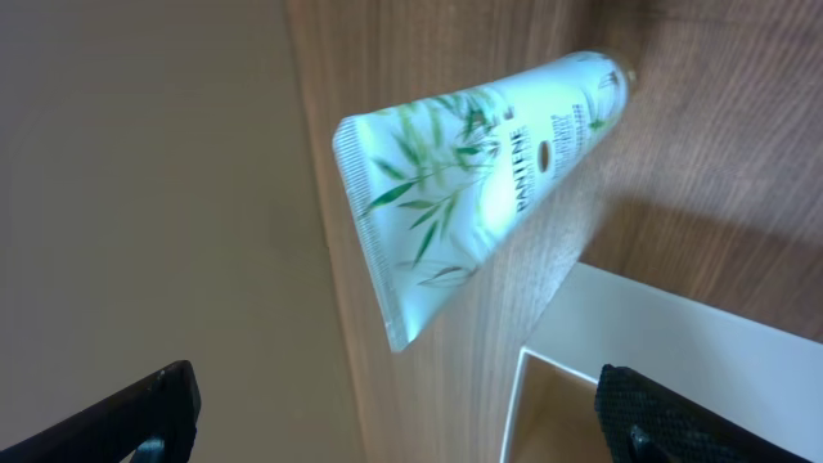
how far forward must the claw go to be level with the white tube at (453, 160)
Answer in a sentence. The axial distance from the jaws to the white tube is 5.8 centimeters.
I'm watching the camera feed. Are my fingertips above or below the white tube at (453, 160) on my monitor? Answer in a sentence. In the shot, the fingertips are below the white tube at (453, 160).
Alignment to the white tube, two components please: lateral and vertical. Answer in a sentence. For the TCP to aim directly at the white tube, the required in-plane correction is 1.4 centimeters to the right and 3.7 centimeters up.
